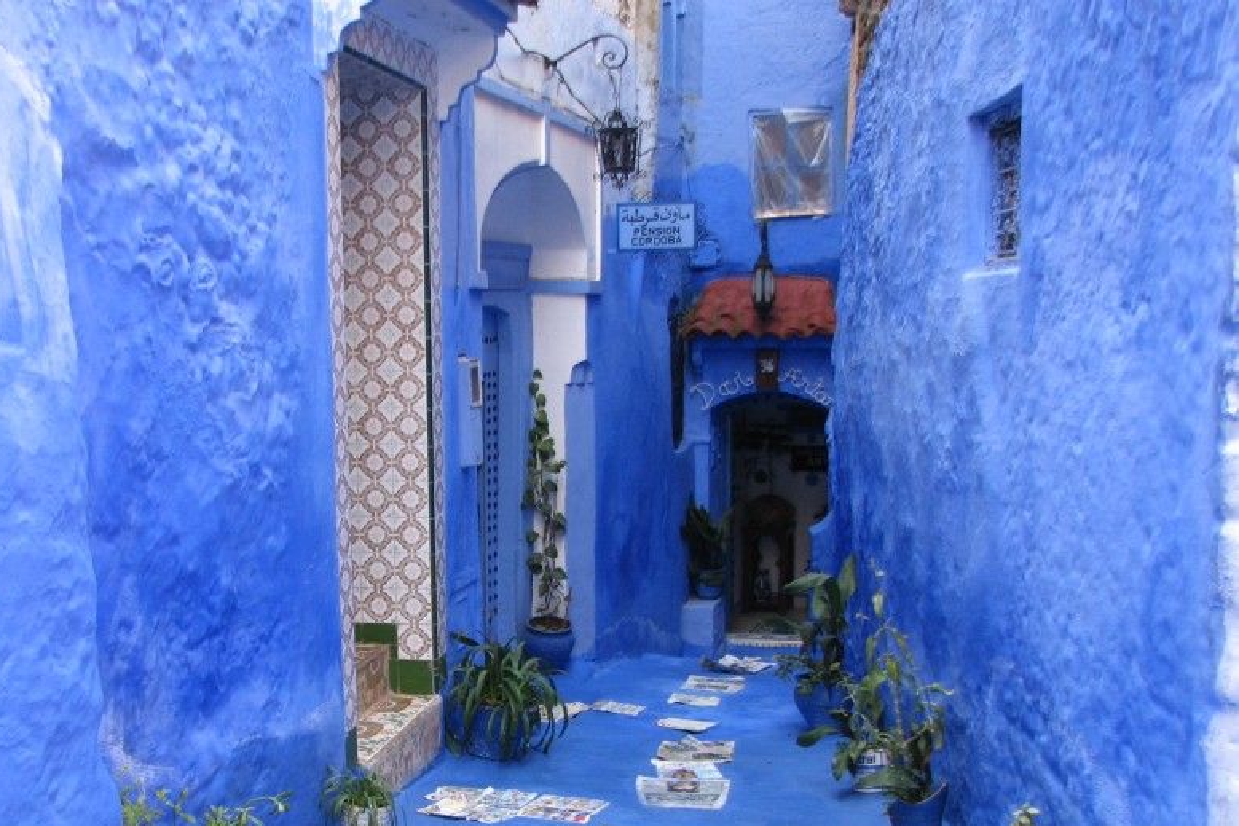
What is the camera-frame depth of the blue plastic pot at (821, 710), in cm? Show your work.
Edge pixels: (793, 696), (842, 696)
Real size parallel to the image plane ≈ 31.9 cm
Apparent size = 842 − 793 = 49 px
Focal length ≈ 1550 px
Depth = focal length × real size / apparent size = 1550 × 31.9 / 49 = 1009.1 cm
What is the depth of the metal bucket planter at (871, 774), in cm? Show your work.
Edge pixels: (869, 750), (869, 794)
Real size parallel to the image plane ≈ 24.1 cm
Apparent size = 794 − 750 = 44 px
Depth = focal length × real size / apparent size = 1550 × 24.1 / 44 = 849.0 cm
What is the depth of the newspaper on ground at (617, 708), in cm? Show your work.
Edge pixels: (591, 703), (643, 712)
Real size parallel to the image plane ≈ 36.5 cm
Apparent size = √((643 − 591)² + (712 − 703)²) = 53 px
Depth = focal length × real size / apparent size = 1550 × 36.5 / 53 = 1067.5 cm
